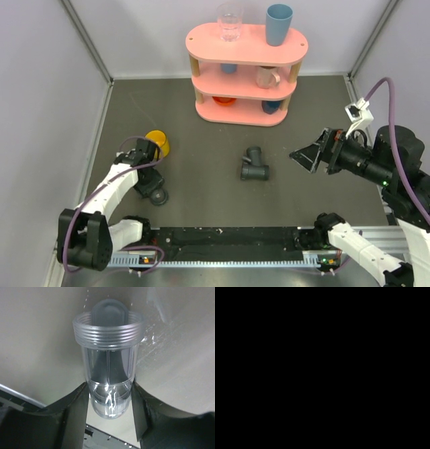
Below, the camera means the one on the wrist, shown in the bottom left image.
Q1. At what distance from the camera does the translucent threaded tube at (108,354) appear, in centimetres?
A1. Depth: 10.4 centimetres.

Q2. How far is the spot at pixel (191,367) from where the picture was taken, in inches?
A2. The camera is 6.6 inches from the spot at pixel (191,367).

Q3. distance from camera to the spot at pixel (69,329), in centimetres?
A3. Its depth is about 14.3 centimetres.

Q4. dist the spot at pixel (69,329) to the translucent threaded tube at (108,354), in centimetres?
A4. Around 6.6 centimetres, point to point.

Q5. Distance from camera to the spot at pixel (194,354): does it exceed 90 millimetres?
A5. Yes

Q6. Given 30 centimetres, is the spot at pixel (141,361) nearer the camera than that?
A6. Yes

